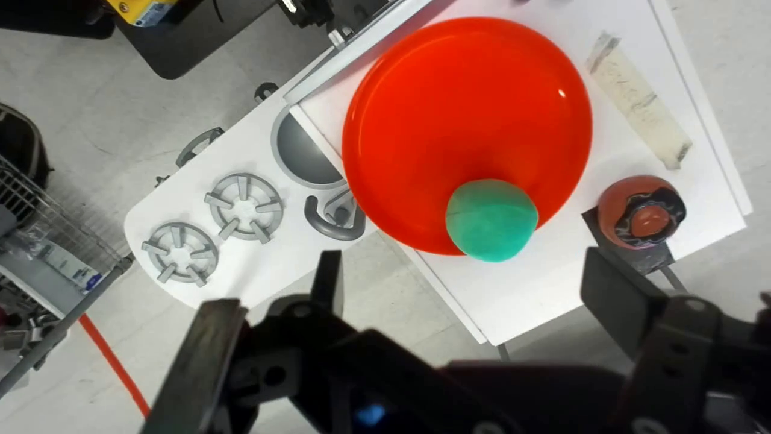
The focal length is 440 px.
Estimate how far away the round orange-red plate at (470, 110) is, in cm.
31.7
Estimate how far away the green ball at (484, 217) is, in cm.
32.1
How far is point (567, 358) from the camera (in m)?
1.499
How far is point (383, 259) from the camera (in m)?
1.382
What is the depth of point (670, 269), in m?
1.333
